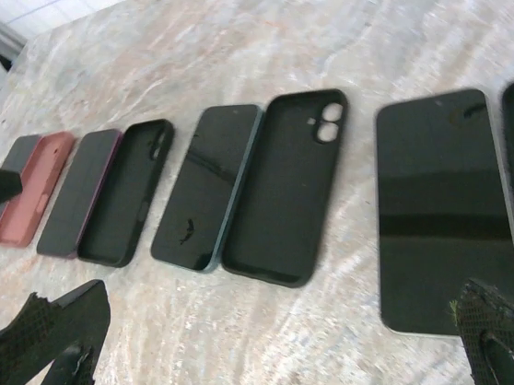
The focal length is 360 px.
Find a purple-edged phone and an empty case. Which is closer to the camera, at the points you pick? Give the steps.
Purple-edged phone: pixel (79, 191), depth ≈ 38.7 cm
Empty case: pixel (286, 186), depth ≈ 27.1 cm
Compare the depths: 27.1 < 38.7
Answer: empty case
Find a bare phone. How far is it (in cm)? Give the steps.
Position in the image: (443, 209)
Edges: (414, 100), (456, 334)
Apparent size = √((456 - 414)² + (334 - 100)²) = 238 px
True size ≈ 14.3 cm
Distance from the camera = focal length · true size / apparent size = 360 · 14.3 / 238 = 21.6 cm
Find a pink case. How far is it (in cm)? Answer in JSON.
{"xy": [33, 186], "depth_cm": 45.1}
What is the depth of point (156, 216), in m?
0.326
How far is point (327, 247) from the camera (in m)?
0.236
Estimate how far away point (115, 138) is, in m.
0.394
